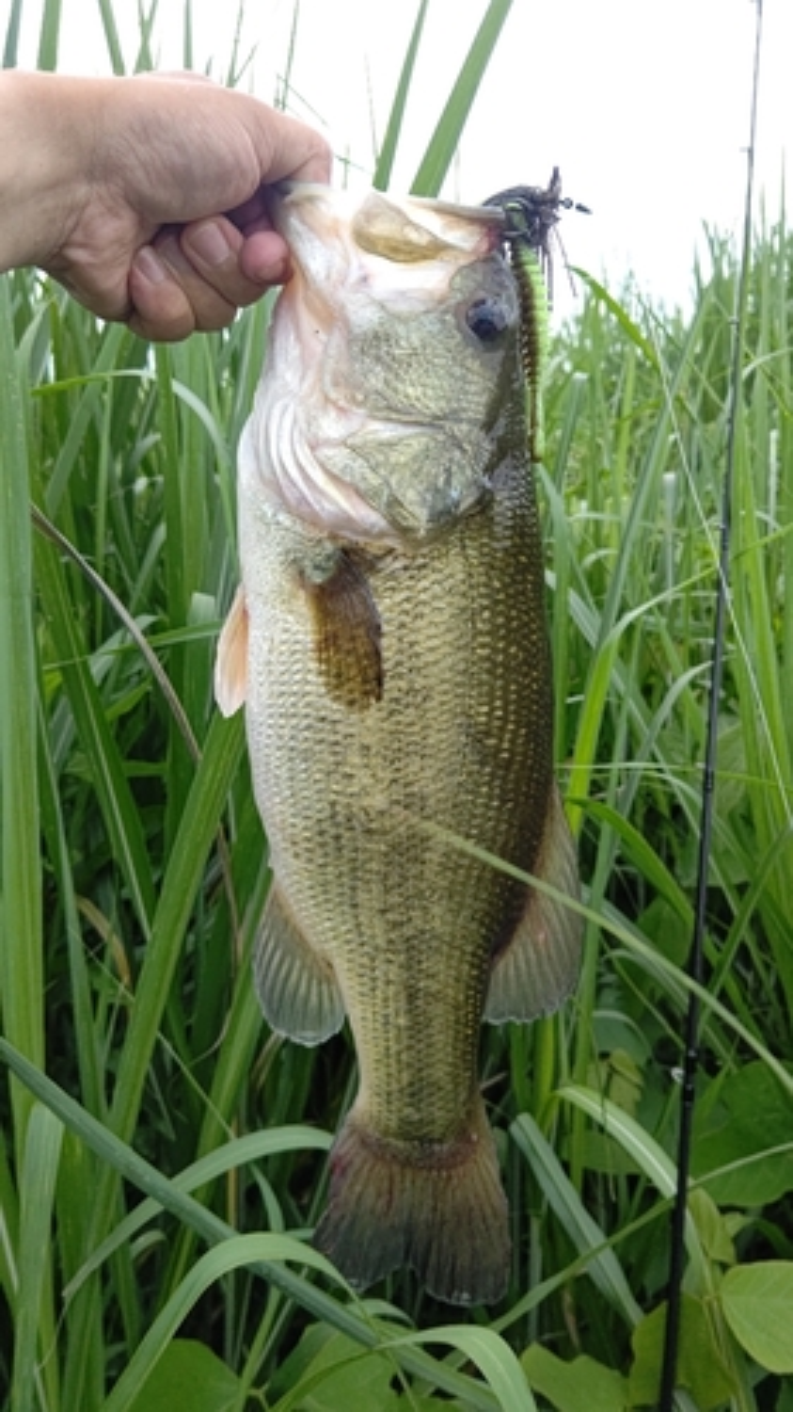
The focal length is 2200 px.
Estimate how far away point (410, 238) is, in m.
0.833
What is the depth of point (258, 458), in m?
0.816
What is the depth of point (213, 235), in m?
0.880
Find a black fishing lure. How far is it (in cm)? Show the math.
Pixel: (534, 280)
Edges: (534, 187), (534, 458)
Apparent size = 458 - 187 = 271 px
Real size ≈ 10.1 cm
Distance from the camera = focal length · real size / apparent size = 2200 · 10.1 / 271 = 82.0 cm
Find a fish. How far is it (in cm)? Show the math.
Pixel: (402, 710)
Edges: (376, 193), (436, 1294)
Apparent size = √((436 - 376)² + (1294 - 193)²) = 1103 px
Real size ≈ 41.3 cm
Distance from the camera = focal length · real size / apparent size = 2200 · 41.3 / 1103 = 82.4 cm
